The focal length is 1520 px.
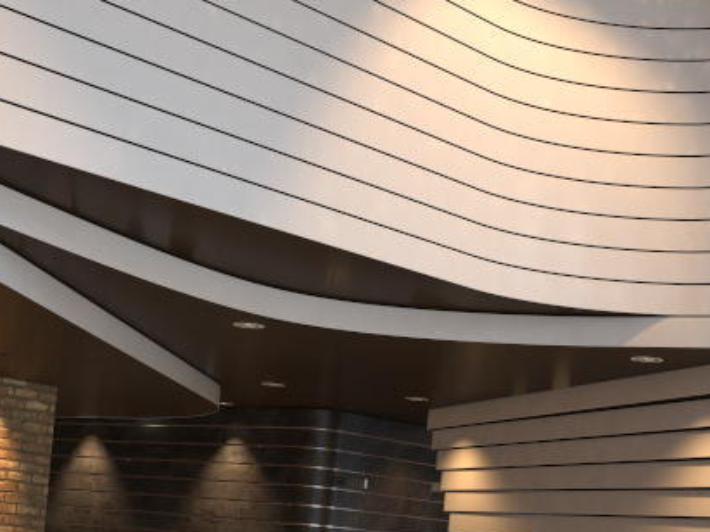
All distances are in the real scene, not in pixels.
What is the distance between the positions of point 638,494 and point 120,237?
4.34 m

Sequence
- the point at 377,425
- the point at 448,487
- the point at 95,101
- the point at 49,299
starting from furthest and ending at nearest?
the point at 377,425 > the point at 448,487 > the point at 49,299 > the point at 95,101

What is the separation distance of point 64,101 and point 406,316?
329cm

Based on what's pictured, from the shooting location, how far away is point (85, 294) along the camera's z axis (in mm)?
8547

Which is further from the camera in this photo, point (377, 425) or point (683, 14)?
point (377, 425)

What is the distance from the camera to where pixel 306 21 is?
7481 mm

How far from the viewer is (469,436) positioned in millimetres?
12675

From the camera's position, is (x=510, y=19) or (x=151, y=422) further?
(x=151, y=422)

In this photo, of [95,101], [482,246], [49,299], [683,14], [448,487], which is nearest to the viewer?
[95,101]

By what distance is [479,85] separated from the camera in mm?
8492

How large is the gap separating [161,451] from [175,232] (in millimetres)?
8232

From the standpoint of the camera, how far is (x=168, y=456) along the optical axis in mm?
15358

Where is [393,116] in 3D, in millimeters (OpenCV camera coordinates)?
(188, -737, 7929)

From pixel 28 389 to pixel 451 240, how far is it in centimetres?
517

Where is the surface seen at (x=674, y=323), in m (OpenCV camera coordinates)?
(1.78, 0.33, 8.66)

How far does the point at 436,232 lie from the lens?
8151 millimetres

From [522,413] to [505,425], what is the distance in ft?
1.39

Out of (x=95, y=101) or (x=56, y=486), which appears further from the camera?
(x=56, y=486)

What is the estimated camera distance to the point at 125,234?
7.69m

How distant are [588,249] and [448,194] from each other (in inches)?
39.8

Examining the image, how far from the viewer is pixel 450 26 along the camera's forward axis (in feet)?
27.3

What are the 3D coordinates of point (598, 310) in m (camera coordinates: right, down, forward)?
(1.37, 0.26, 8.72)

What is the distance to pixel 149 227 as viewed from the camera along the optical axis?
7.47m
